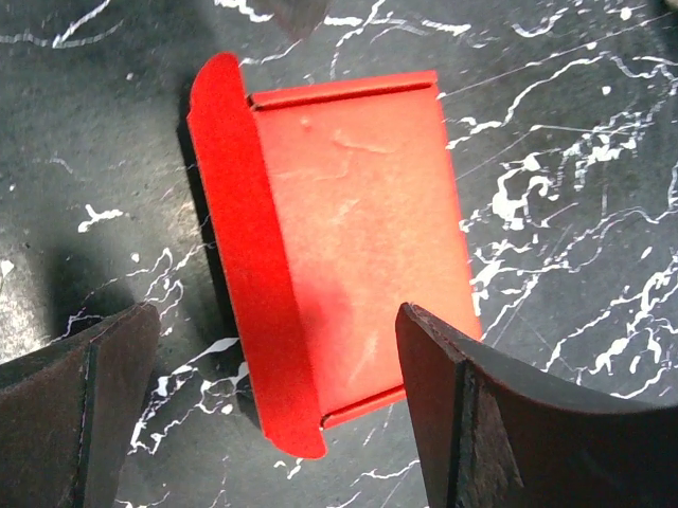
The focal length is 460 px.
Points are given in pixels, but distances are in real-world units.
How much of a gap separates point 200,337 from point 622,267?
25.1 cm

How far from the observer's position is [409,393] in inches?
5.26

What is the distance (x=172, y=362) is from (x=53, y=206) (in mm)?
72

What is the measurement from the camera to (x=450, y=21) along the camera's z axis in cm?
23.0

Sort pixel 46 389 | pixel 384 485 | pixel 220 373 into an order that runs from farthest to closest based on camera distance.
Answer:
pixel 384 485 > pixel 220 373 > pixel 46 389

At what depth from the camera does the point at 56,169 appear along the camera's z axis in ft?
0.51

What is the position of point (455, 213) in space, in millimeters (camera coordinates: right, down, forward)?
(48, -17, 198)

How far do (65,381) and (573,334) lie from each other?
0.871 feet

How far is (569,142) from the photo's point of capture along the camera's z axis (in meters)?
0.27

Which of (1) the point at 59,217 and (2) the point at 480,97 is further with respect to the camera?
(2) the point at 480,97

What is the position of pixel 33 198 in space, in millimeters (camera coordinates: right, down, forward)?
(-108, -20, 152)

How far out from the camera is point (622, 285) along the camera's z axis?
0.29m

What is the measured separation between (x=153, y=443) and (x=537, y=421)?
0.507 feet

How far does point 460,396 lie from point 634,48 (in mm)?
289

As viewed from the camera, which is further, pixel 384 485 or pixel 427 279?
pixel 384 485

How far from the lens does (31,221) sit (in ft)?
0.50

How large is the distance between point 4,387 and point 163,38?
0.14 metres

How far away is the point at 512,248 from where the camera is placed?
250mm

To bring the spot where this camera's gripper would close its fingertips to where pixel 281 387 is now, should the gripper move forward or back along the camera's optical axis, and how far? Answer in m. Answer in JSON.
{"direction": "forward", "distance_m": 0.023}

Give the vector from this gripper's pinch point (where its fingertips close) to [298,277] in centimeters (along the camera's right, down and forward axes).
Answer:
(0.6, -1.0, 1.9)

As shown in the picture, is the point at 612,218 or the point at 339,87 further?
the point at 612,218

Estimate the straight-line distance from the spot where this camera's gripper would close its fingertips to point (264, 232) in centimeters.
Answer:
3.1

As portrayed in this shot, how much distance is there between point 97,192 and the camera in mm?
162

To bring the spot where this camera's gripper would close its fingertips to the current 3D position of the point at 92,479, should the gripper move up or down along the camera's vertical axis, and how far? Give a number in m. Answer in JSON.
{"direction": "down", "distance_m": 0.030}

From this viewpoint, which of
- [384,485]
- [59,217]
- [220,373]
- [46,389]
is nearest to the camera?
[46,389]

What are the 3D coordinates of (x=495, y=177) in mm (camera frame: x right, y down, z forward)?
(80, -39, 244)

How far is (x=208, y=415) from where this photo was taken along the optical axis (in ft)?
0.59
